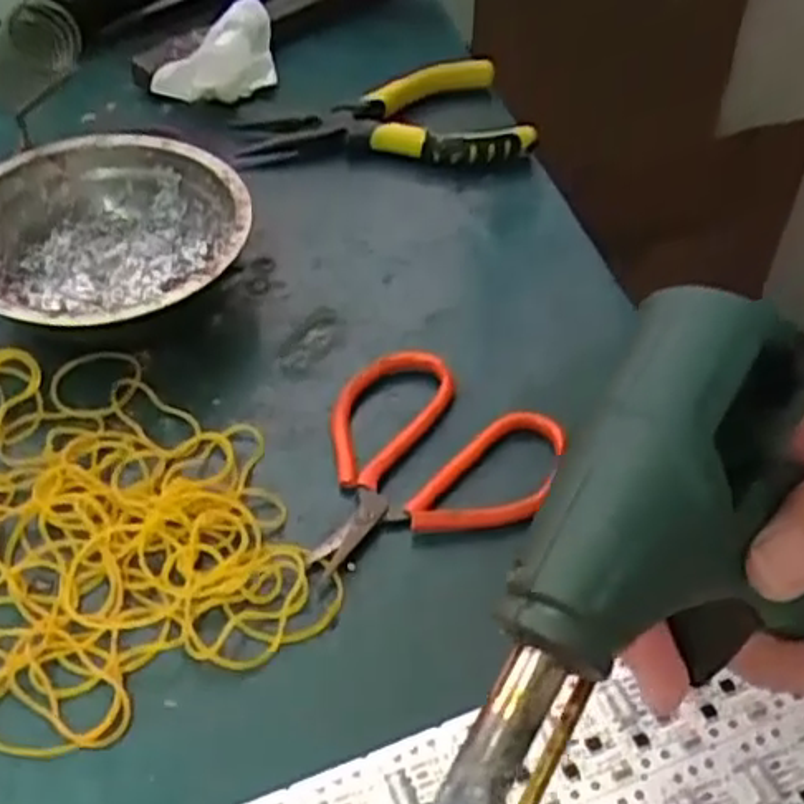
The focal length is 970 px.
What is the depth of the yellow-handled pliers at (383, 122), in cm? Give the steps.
Edge pixels: (234, 128), (534, 126)
True size across the view ~ 15.6 cm
Size in the image = sqrt((534 - 234)**2 + (128 - 126)**2) = 300 px
Distance from the camera = focal length * true size / size in the image = 970 * 15.6 / 300 = 50.4 cm
